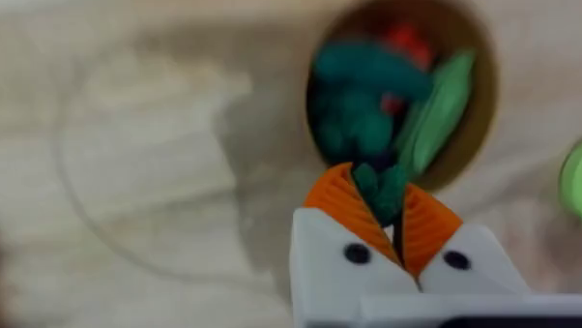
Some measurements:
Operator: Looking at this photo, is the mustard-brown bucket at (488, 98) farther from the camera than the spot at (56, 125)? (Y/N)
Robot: N
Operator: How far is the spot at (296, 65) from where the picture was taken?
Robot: 0.327 meters
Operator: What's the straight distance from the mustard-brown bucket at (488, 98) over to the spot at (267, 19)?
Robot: 0.192 meters
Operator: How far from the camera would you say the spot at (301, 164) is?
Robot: 0.342 meters
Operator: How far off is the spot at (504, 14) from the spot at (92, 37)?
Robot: 0.379 meters
